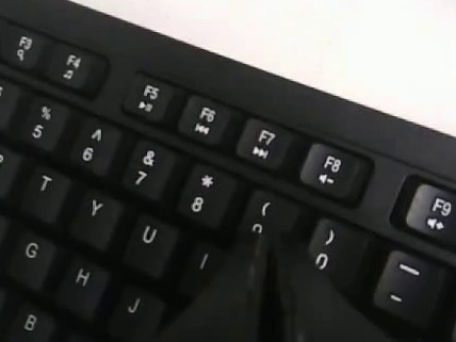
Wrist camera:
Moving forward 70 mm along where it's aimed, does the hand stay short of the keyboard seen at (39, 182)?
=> No
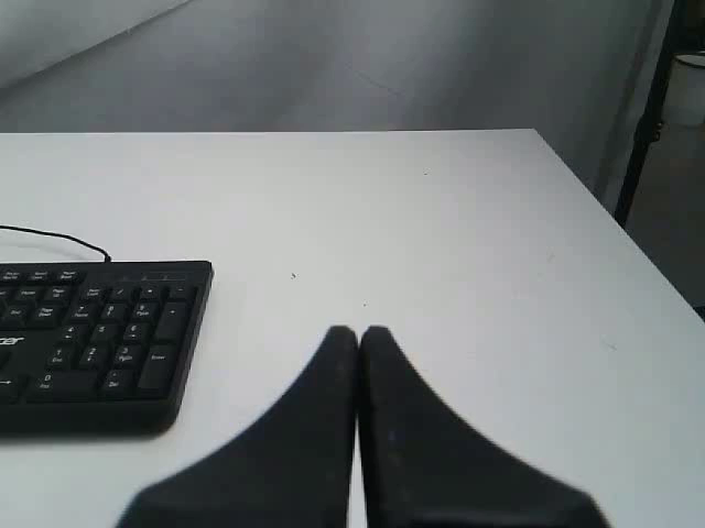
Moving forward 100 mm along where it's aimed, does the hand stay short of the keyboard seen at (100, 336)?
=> Yes
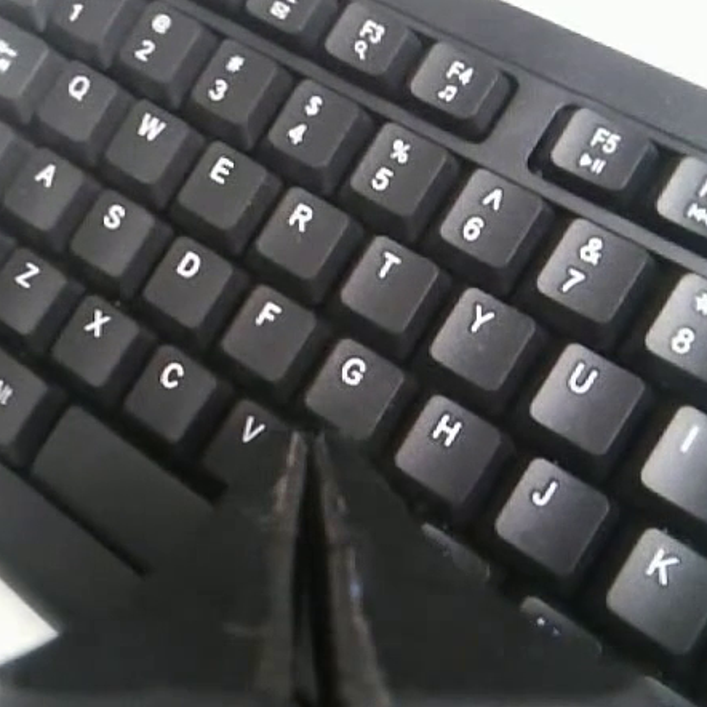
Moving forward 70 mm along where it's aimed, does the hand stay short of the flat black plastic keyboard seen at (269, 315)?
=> No
